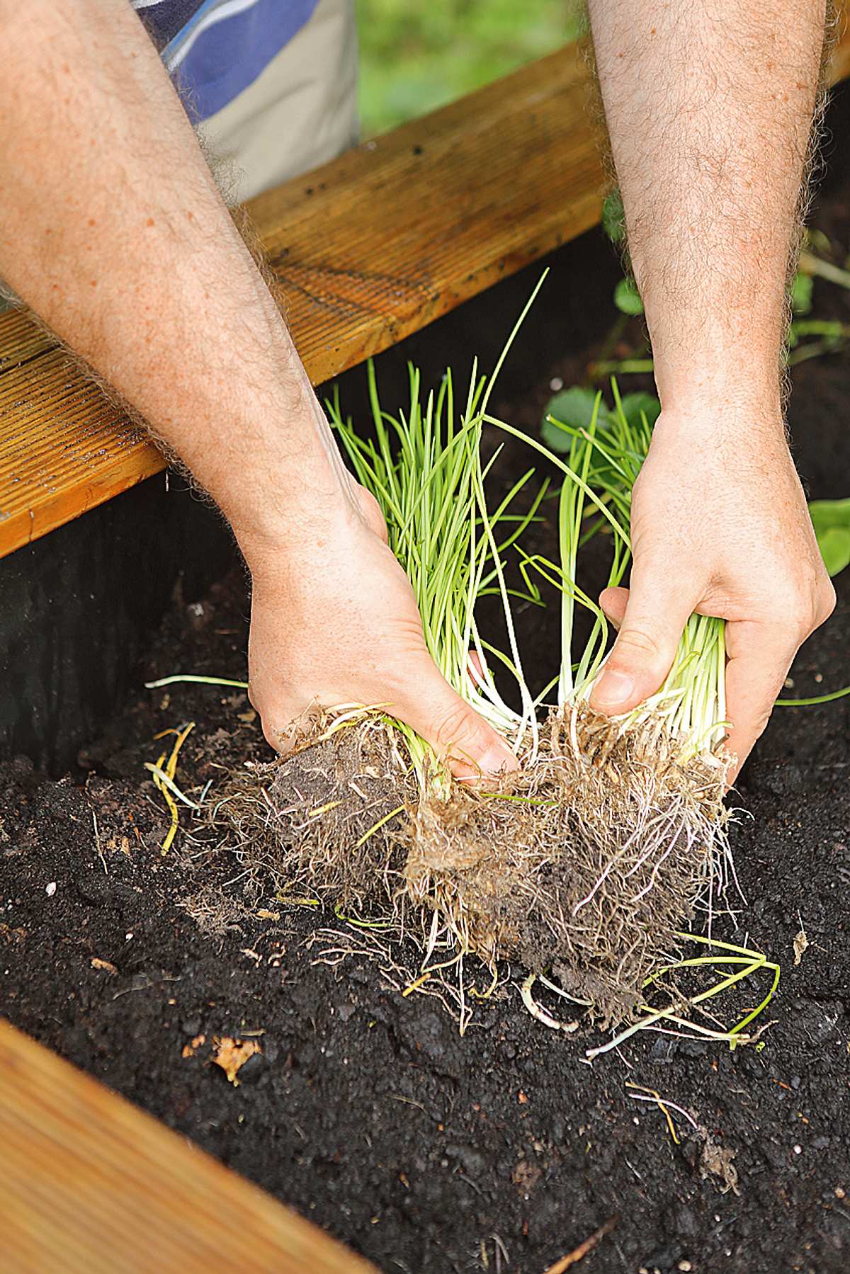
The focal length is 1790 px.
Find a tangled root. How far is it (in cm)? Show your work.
Pixel: (505, 845)
Endpoints: (226, 806), (711, 872)
Span in the image = sqrt((711 - 226)**2 + (872 - 806)**2) = 489 px
Physical span ~ 20.9 cm
Distance = focal length * physical span / span in the image = 1790 * 20.9 / 489 = 76.5 cm
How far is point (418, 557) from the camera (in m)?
0.84
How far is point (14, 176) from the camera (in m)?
0.68
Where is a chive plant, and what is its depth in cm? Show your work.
Pixel: (450, 540)
Endpoints: (412, 368), (446, 789)
Span in the image = sqrt((446 - 412)**2 + (789 - 368)**2) = 422 px
Physical span ~ 20.0 cm
Distance = focal length * physical span / span in the image = 1790 * 20.0 / 422 = 84.8 cm
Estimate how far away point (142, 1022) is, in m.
0.72
